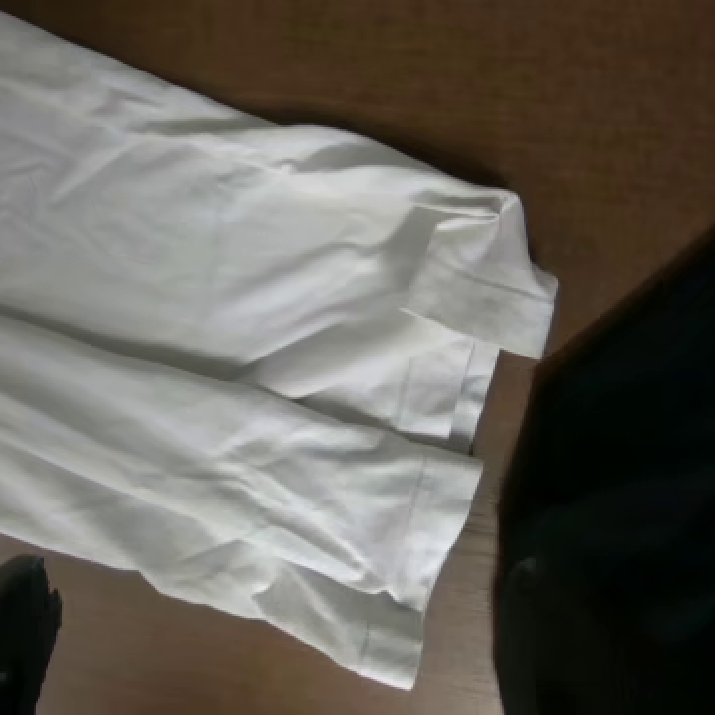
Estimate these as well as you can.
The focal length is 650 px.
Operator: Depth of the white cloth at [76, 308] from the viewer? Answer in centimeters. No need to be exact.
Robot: The range from the camera to the white cloth at [76, 308] is 33 centimeters.
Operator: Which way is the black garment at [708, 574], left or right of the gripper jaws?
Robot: Horizontally, the black garment at [708, 574] is offset from the gripper to the right.
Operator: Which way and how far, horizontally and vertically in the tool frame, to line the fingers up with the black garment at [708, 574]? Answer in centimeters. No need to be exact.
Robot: The in-plane displacement from the gripper axis to the black garment at [708, 574] amounts to 19 centimeters right and 13 centimeters down.
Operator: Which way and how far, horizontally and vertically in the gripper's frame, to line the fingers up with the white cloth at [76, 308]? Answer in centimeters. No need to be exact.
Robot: Aligning the claw with the white cloth at [76, 308] in gripper coordinates takes 10 centimeters left and 4 centimeters down.
